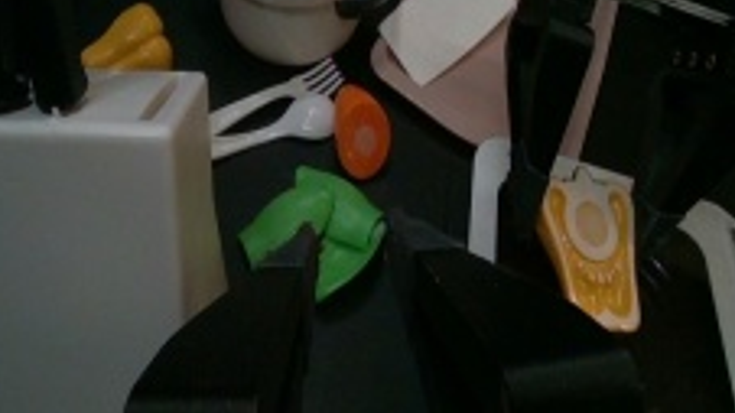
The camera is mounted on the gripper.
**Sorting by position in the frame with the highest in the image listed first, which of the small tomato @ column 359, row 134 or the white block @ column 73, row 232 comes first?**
the small tomato

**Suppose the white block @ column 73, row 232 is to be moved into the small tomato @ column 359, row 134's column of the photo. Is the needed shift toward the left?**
no

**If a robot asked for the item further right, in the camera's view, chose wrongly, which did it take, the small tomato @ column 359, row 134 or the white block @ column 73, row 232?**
the white block

